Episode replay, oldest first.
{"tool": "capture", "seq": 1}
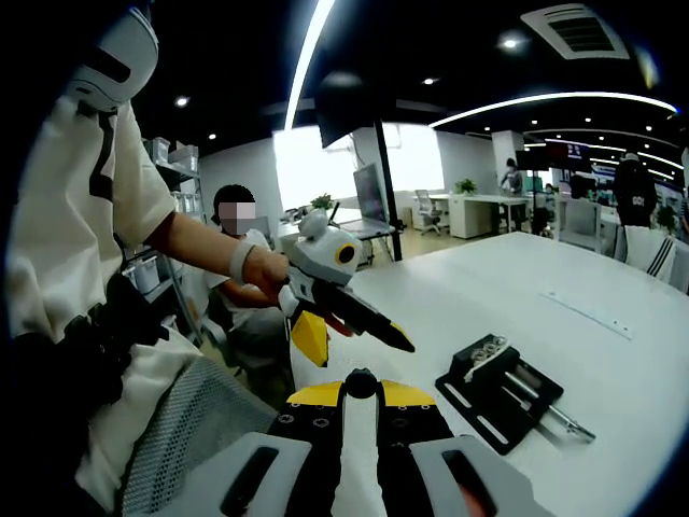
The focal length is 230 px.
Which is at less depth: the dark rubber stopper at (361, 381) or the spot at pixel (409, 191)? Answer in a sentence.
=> The dark rubber stopper at (361, 381) is closer.
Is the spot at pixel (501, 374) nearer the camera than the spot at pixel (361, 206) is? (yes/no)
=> yes
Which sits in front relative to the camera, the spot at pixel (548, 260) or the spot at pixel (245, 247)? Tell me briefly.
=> Closer: the spot at pixel (245, 247)
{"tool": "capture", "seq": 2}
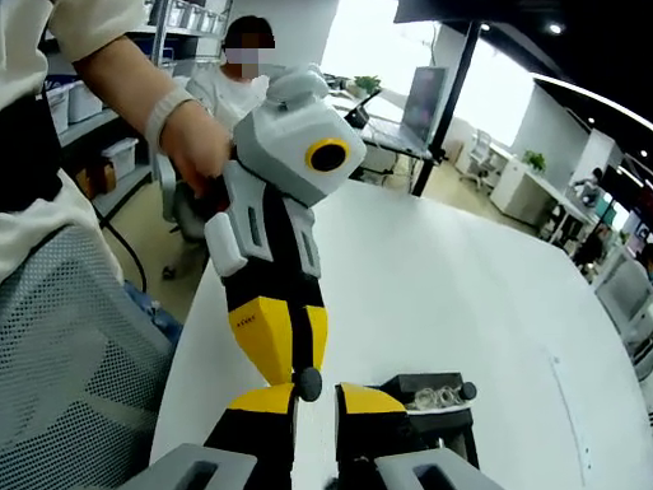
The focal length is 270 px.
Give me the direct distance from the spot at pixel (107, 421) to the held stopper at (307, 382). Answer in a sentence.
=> It comes to 0.198 metres.
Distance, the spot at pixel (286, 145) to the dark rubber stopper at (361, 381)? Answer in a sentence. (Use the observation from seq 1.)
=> My estimate is 4.697 metres.
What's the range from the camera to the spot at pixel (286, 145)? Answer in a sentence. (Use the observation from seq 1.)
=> I'd say 3.825 metres.
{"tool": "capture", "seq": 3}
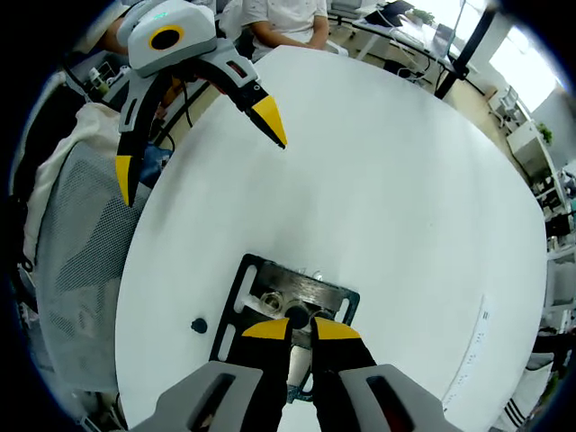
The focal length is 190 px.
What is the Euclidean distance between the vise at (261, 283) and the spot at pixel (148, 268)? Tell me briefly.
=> About 0.177 metres, straight-line.
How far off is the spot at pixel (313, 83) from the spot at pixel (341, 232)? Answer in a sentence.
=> It's about 0.288 metres.
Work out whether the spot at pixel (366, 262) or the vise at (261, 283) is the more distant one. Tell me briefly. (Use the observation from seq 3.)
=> The spot at pixel (366, 262).
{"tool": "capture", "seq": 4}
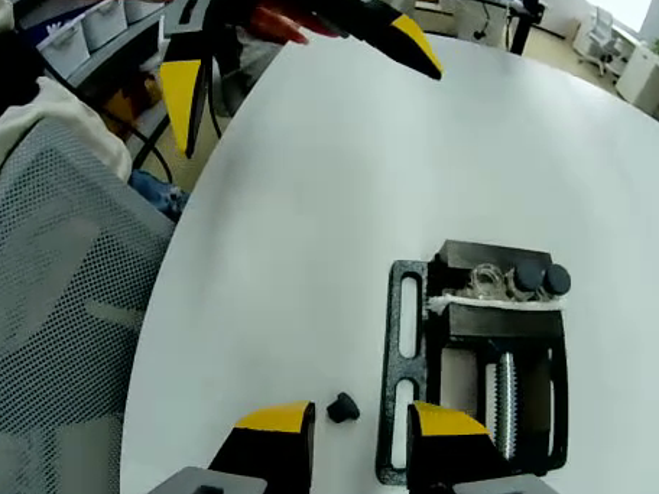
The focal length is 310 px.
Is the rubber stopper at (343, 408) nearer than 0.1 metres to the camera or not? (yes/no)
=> no
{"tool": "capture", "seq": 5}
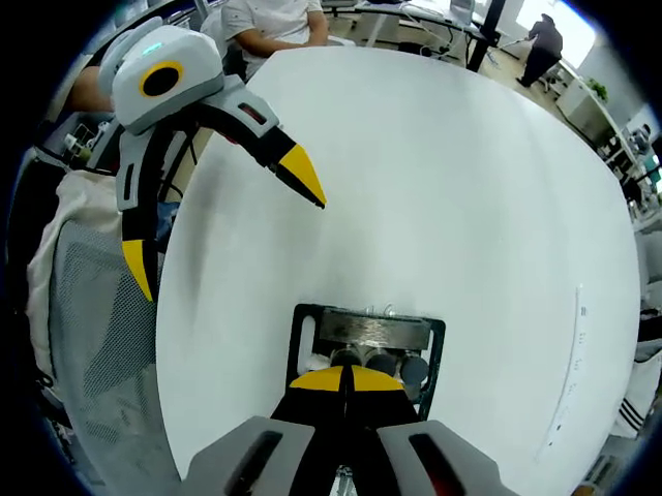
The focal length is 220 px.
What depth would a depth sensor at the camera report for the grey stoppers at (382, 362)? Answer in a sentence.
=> Its depth is about 0.124 metres.
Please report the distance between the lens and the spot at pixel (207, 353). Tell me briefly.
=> 0.186 metres, roughly.
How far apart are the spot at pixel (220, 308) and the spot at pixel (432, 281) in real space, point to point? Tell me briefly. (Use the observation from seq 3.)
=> Close to 0.275 metres.
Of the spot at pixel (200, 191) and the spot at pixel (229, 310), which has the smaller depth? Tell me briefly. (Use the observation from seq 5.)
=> The spot at pixel (229, 310).
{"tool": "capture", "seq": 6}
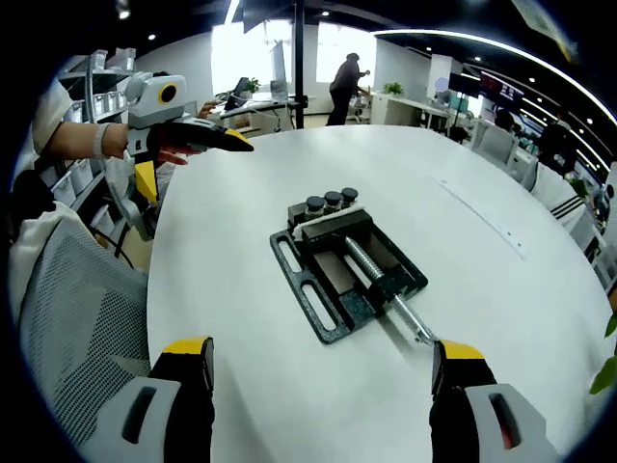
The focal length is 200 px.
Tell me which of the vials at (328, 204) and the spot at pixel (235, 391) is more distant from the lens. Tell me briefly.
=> The vials at (328, 204).
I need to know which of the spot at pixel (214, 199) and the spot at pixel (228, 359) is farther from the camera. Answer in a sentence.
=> That would be the spot at pixel (214, 199).
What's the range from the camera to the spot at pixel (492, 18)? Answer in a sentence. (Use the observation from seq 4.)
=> That's 0.703 metres.
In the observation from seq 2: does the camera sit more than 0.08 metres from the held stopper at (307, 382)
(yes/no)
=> yes
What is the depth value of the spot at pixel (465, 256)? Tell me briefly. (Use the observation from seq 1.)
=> Maybe 0.748 metres.
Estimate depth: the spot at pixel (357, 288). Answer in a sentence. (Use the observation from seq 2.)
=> It's roughly 0.366 metres from the lens.
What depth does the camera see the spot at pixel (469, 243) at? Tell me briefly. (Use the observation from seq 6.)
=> 0.260 metres or so.
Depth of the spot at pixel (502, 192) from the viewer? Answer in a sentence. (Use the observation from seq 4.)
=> The camera is 0.251 metres from the spot at pixel (502, 192).
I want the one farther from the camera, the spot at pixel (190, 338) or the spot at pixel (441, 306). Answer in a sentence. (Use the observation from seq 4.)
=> I think the spot at pixel (190, 338).
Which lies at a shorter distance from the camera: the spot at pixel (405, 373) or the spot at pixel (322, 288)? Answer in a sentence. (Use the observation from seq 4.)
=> The spot at pixel (405, 373) is nearer.
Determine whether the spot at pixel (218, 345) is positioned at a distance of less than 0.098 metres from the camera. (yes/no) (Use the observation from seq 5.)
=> no
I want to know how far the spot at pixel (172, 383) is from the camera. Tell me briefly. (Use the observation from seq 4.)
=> Maybe 0.179 metres.
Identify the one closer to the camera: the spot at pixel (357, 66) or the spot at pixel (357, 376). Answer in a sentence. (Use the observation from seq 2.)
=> The spot at pixel (357, 376) is the nearer one.
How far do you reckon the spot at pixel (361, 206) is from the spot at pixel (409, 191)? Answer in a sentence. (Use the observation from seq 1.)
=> My estimate is 4.261 metres.
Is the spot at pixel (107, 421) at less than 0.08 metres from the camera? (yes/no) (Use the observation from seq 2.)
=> no
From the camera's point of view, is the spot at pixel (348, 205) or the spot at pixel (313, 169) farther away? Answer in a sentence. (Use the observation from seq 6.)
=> My answer is the spot at pixel (313, 169).
